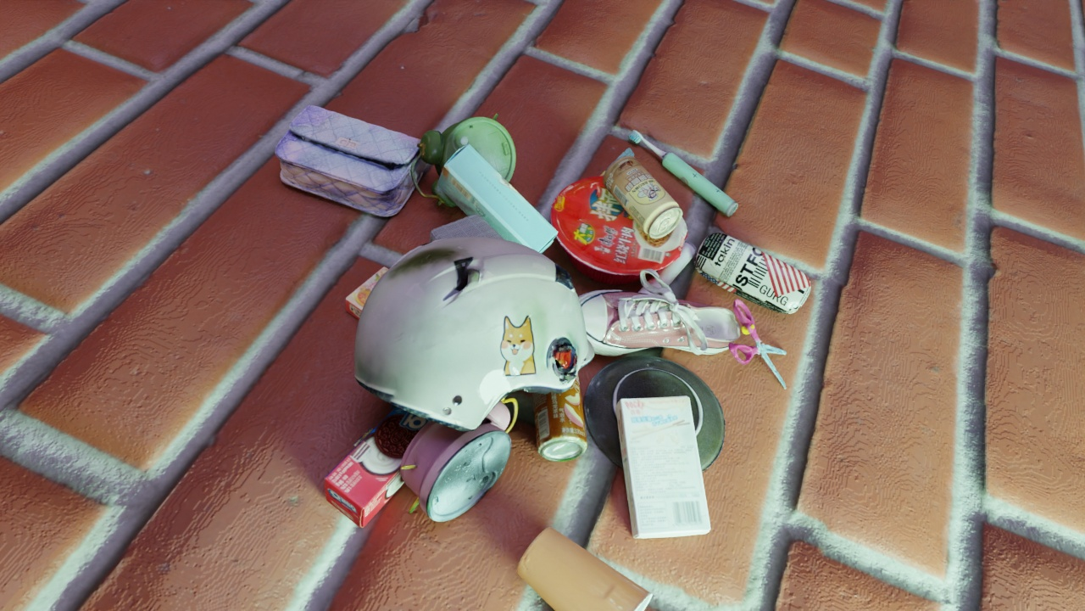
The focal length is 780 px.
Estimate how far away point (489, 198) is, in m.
1.029
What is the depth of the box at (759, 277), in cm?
110.8
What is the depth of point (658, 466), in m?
0.874
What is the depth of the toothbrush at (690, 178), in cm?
124.6
